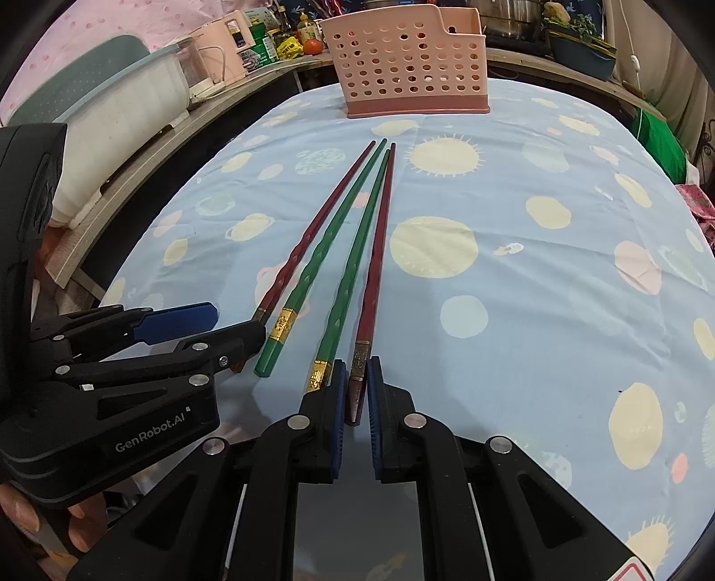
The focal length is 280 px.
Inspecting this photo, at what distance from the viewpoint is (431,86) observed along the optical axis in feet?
0.80

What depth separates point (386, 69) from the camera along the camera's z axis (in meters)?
0.24

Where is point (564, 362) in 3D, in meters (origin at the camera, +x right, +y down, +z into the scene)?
(0.100, 0.030, 0.105)

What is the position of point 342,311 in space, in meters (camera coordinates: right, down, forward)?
(-0.009, 0.006, 0.147)

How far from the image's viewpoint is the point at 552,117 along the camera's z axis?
23.6cm

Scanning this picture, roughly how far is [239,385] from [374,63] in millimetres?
345

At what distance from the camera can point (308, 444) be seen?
7.2cm

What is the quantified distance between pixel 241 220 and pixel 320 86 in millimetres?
812

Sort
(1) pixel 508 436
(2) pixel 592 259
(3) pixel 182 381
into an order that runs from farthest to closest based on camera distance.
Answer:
(2) pixel 592 259
(1) pixel 508 436
(3) pixel 182 381

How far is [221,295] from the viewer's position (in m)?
0.18

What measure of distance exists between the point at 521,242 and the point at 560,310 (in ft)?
0.16

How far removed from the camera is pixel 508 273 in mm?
139

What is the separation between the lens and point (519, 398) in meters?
0.10

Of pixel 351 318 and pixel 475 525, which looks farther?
pixel 351 318

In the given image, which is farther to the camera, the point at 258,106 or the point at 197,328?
the point at 258,106

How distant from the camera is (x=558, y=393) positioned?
0.10 metres

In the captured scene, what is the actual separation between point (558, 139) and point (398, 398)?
0.31m
